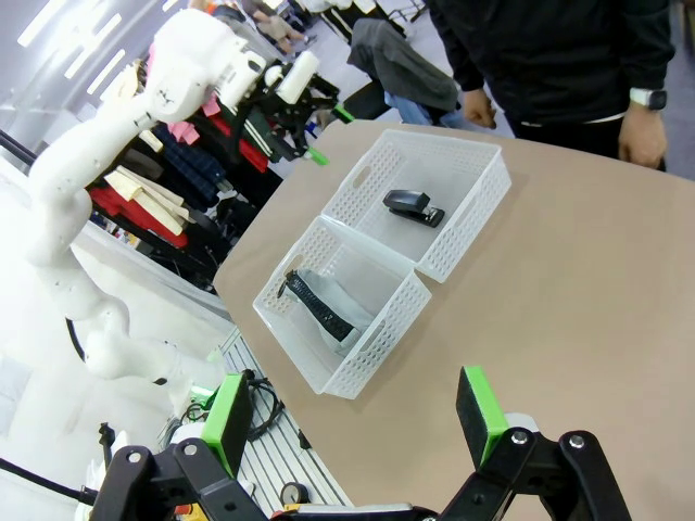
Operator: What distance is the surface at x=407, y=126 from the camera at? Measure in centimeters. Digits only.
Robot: 83.5
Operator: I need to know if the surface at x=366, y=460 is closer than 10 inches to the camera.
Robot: No
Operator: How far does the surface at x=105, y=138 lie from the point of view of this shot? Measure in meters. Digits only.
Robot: 0.557
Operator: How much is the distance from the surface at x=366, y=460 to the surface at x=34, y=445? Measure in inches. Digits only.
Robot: 80.5
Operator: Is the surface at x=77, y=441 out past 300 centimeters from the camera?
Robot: No
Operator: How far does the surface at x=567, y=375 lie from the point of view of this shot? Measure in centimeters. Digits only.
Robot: 37.7
